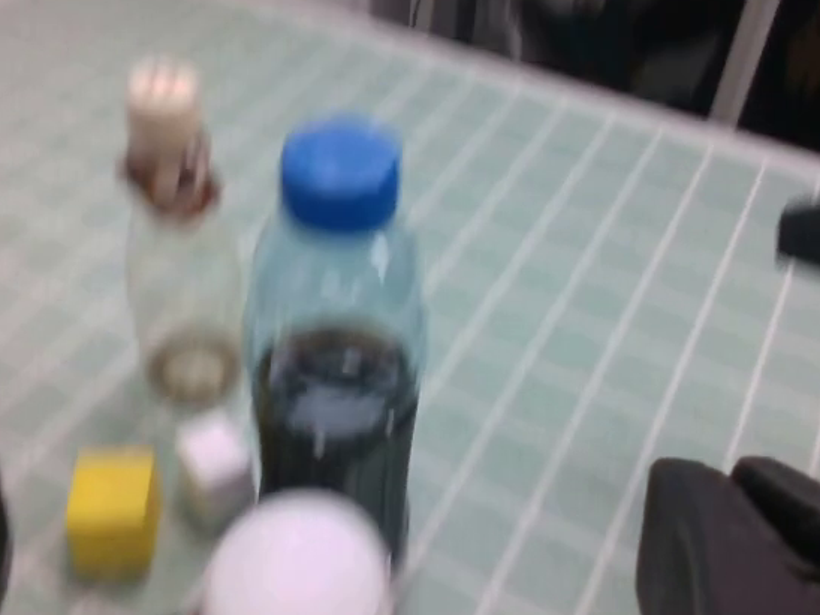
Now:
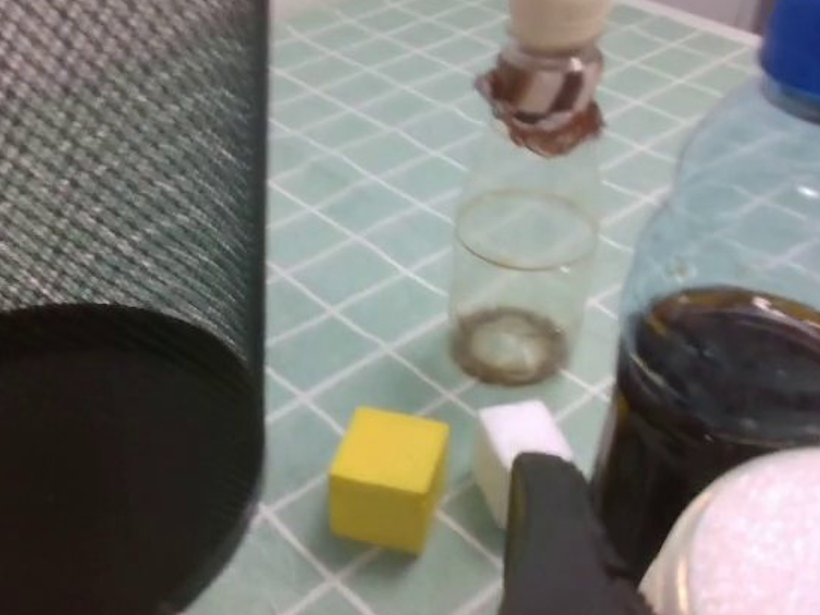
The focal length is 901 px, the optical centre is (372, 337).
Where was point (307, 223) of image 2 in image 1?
out of view
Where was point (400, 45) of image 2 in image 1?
[43, 79]
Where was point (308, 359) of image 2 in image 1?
[25, 413]
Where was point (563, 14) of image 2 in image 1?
[168, 122]
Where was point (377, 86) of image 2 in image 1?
[30, 126]
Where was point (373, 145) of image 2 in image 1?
[39, 190]
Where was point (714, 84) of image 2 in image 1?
[328, 83]
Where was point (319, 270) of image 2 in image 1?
[15, 325]
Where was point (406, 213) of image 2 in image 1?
[85, 254]
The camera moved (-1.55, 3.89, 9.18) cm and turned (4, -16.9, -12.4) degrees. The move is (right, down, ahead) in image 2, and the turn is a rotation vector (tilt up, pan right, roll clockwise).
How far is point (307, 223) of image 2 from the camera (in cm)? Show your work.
In image 1: out of view, so can't triangulate
Depth by eye ≈ 49.5 cm
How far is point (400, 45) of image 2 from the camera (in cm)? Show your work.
In image 1: (43, 79)
Lens distortion: small
Without the rotation = (43, 79) rotated by (-4, 16.9, 12.4) degrees = (375, 125)
Disparity in y = 125 − 45 = 80 px
Pixels from centre = 125 − 337 = -212 px
Depth = (focal length × move down − pixels from centre × move ahead) ÷ disparity = (901 × 3.89 − (-212) × 9.18) ÷ 80 = (3504.89 − (-1946.16)) ÷ 80 = 5451.05 ÷ 80 = 68.1 cm
